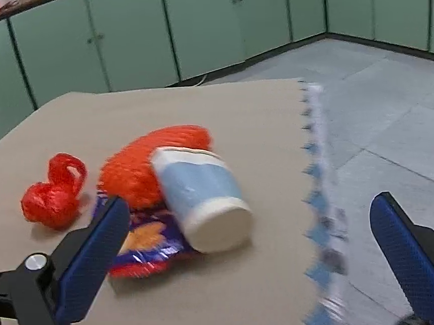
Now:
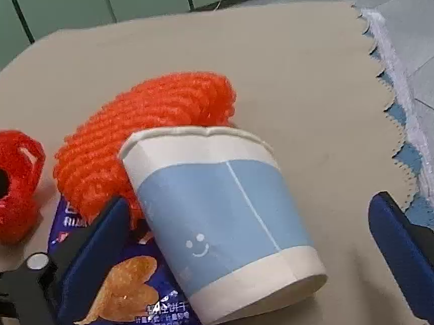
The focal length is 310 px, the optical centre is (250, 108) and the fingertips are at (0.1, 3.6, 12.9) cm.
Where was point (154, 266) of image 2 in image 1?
[160, 226]
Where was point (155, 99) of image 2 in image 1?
[164, 138]
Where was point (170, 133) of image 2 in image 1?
[176, 149]
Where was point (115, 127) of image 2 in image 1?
[141, 151]
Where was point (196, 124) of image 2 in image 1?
[189, 147]
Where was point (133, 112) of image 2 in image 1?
[151, 145]
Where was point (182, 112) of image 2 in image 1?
[181, 145]
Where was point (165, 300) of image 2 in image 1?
[168, 239]
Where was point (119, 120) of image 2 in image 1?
[143, 148]
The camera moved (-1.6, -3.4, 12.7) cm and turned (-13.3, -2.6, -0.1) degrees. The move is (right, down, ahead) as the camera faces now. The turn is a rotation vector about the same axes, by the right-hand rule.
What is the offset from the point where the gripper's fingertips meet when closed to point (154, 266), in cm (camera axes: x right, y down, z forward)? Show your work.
Same point in image 1: (160, 226)
Lens distortion: large, but it has little effect on this depth
Without the rotation = (160, 226) rotated by (13.3, 2.6, 0.1) degrees = (180, 148)
Shift in y = 148 - 266 = -118 px
Pixels from centre = 148 - 108 = 40 px
Depth = (focal length · move down - pixels from centre · move ahead) / shift = (310 · (-3.4) - 40 · 12.7) / (-118) = (-1054 - 508) / (-118) = -1562 / (-118) = 13.2 cm
Right of the camera ≈ -4.7 cm
Down from the camera ≈ 7.8 cm
From the fingertips = (right, down, depth) - fingertips = (-4.7, 7.8, 13.2) - (0.1, 3.6, 12.9) = (-4.8, 4.2, 0.3) cm
Between the fingers? no
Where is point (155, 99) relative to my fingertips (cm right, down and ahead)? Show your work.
Same point in image 1: (164, 138)
Lens distortion: small
Without the rotation = (164, 138) rotated by (13.3, 2.6, 0.1) degrees = (179, 66)
Shift in y = 66 - 99 = -33 px
Pixels from centre = 66 - 108 = -42 px
Depth = (focal length · move down - pixels from centre · move ahead) / shift = (310 · (-3.4) - (-42) · 12.7) / (-33) = (-1054 - (-533.4)) / (-33) = -520.6 / (-33) = 15.8 cm
Right of the camera ≈ -5.0 cm
Down from the camera ≈ -0.5 cm
From the fingertips = (right, down, depth) - fingertips = (-5.0, -0.5, 15.8) - (0.1, 3.6, 12.9) = (-5.1, -4.1, 2.9) cm
Between the fingers? no
